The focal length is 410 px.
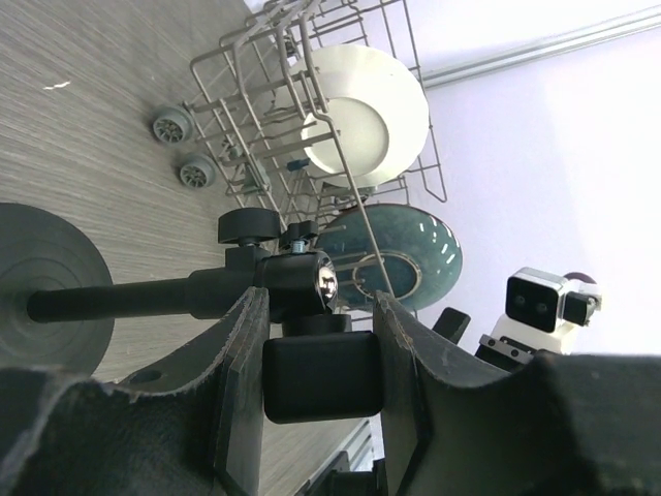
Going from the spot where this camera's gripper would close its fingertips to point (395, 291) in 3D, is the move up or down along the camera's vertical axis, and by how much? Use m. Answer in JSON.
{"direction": "down", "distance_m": 0.042}

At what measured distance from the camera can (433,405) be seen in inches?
2.50

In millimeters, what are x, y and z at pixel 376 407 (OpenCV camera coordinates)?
(13, 46, 118)

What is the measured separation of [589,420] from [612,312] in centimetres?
92.1

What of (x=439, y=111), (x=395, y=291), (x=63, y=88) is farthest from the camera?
(x=439, y=111)

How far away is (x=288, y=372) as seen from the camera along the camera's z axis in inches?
4.71

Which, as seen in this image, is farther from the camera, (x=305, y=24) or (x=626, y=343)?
(x=626, y=343)

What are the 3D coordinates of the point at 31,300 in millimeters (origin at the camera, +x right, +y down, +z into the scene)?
(-153, 26, 205)

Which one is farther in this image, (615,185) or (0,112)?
(615,185)

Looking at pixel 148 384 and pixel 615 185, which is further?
pixel 615 185

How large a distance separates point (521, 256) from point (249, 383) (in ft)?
2.799

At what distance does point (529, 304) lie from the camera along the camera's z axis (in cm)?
31.9

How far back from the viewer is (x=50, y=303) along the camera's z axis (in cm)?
19.8

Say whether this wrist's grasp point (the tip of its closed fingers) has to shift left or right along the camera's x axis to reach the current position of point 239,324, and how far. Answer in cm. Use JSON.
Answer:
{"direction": "left", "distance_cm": 2.1}

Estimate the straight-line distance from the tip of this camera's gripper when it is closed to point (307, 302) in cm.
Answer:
0.6

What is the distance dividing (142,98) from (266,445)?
37.4cm

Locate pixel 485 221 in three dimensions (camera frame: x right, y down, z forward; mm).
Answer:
(332, -61, 869)

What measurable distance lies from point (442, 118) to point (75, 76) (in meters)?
0.802

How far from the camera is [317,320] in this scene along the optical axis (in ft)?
0.488

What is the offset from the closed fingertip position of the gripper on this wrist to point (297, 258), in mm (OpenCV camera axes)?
(-9, -15, 6)

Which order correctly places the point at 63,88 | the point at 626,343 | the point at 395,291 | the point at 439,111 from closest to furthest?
the point at 63,88
the point at 395,291
the point at 626,343
the point at 439,111

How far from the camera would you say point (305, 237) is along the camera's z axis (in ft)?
0.536

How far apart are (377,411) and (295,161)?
28.6cm

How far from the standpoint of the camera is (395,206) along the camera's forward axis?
513 mm

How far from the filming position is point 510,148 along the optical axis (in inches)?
34.61

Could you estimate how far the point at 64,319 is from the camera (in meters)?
0.198

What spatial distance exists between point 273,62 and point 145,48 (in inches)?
14.26
